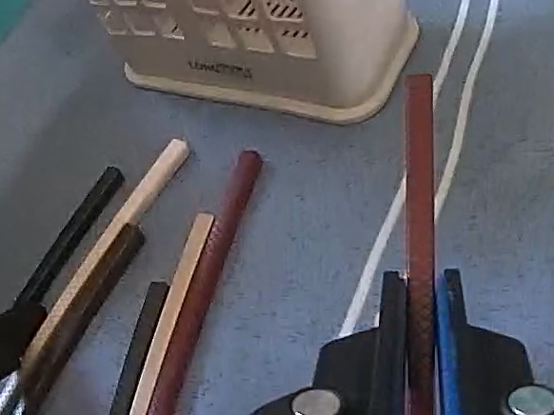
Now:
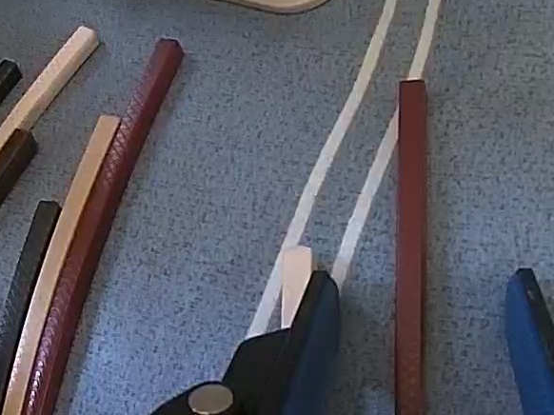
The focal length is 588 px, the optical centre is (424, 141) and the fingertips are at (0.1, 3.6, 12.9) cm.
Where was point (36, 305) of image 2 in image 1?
[150, 364]
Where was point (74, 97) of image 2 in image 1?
[173, 197]
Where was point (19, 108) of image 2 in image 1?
[127, 207]
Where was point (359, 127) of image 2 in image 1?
[406, 215]
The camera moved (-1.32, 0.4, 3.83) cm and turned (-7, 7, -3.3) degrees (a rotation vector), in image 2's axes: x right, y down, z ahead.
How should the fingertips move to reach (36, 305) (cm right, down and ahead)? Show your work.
Same point in image 1: (150, 364)
Lens distortion: too large to triangulate
Estimated depth ≈ 11.6 cm
Right of the camera ≈ -9.4 cm
Down from the camera ≈ 4.0 cm
Offset = (right, down, depth) - fingertips = (-9.4, 4.0, 11.6) - (0.1, 3.6, 12.9) = (-9.5, 0.4, -1.3) cm
Between the fingers? no
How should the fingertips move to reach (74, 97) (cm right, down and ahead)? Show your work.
Same point in image 1: (173, 197)
Lens distortion: too large to triangulate
Estimated depth ≈ 15.6 cm
Right of the camera ≈ -10.7 cm
Down from the camera ≈ -1.3 cm
Offset = (right, down, depth) - fingertips = (-10.7, -1.3, 15.6) - (0.1, 3.6, 12.9) = (-10.8, -4.9, 2.7) cm
Between the fingers? no
